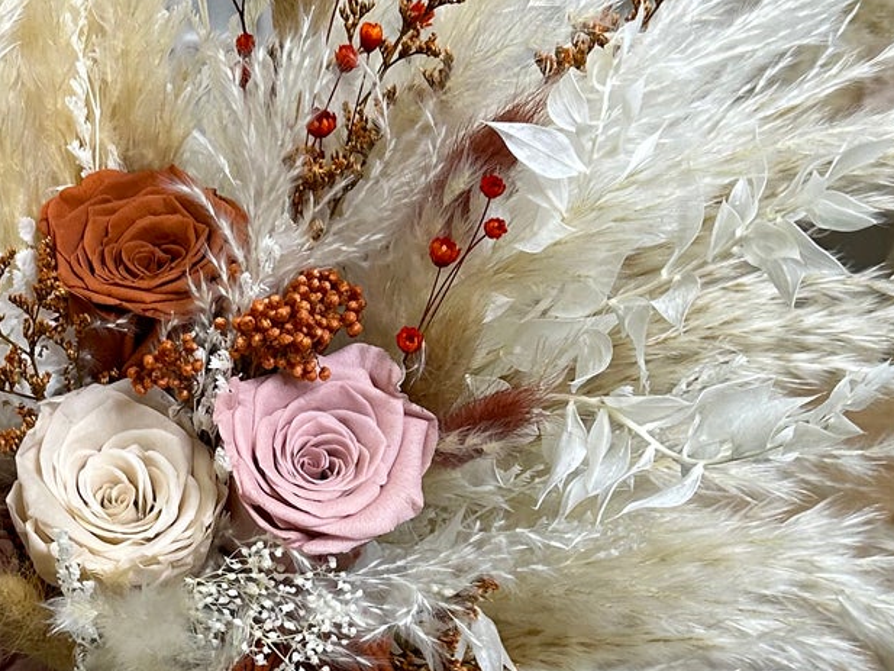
Question: Is the terracotta orange rose near (139, 239) more than 0.02 m in width?
A: Yes B: No
Answer: A

Question: what is distance of the dried flower bouquet near (163, 355) to the camera
A: 2.51 m B: 0.54 m C: 1.17 m D: 5.40 m
Answer: B

Question: how far away is the terracotta orange rose near (139, 239) from the camera in this shot
A: 0.53 m B: 0.77 m
Answer: A

